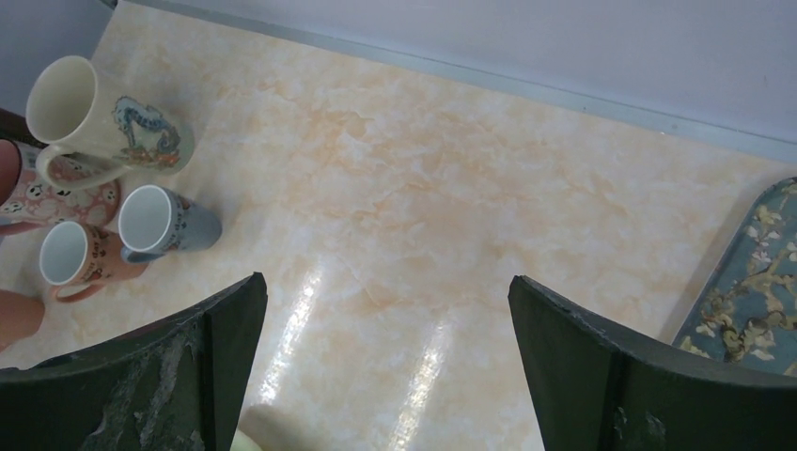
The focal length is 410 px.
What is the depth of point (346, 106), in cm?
46.8
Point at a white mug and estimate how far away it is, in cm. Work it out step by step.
Position in the image: (167, 225)
Edges: (160, 187), (173, 250)
Apparent size = sqrt((173 - 160)^2 + (250 - 187)^2) = 64 px
Actual size ≈ 6.5 cm
Distance = focal length * actual size / apparent size = 410 * 6.5 / 64 = 41.6 cm
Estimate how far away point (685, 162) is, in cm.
36.1
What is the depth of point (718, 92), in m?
0.347
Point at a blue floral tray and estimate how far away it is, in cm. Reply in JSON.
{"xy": [737, 331], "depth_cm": 32.4}
